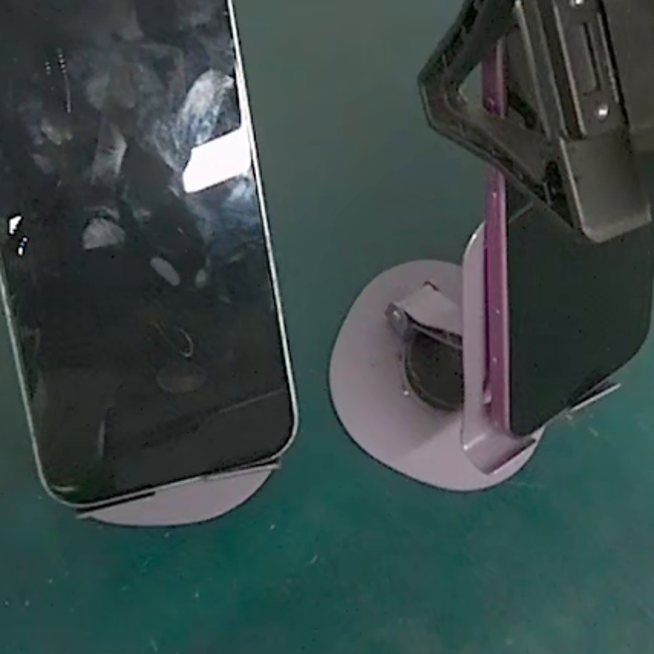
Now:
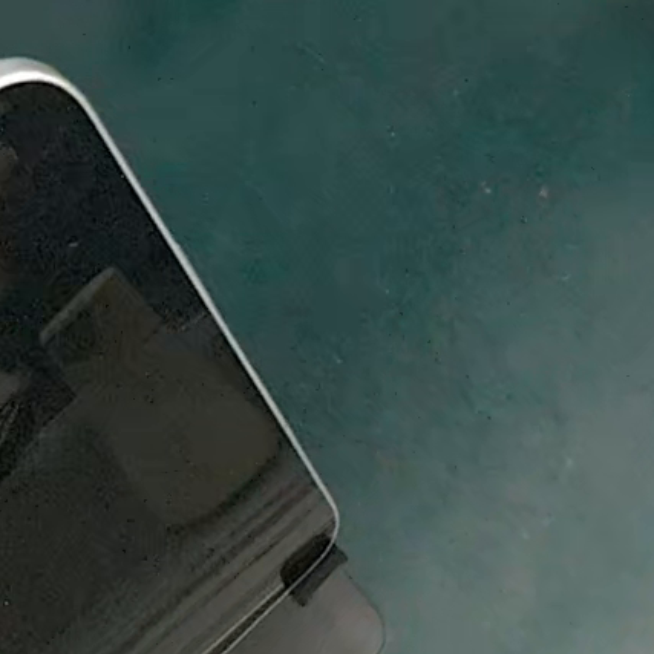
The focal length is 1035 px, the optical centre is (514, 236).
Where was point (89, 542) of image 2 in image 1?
out of view
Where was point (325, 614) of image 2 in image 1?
out of view
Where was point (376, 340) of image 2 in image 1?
out of view
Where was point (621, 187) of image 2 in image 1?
out of view
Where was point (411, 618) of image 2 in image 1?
out of view
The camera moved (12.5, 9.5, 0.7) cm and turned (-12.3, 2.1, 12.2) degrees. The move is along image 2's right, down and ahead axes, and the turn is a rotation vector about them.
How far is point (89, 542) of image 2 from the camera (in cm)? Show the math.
Match in image 1: out of view, so can't triangulate
Depth ~ 21.1 cm
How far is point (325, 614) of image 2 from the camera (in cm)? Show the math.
Match in image 1: out of view, so can't triangulate
Depth ~ 30.1 cm
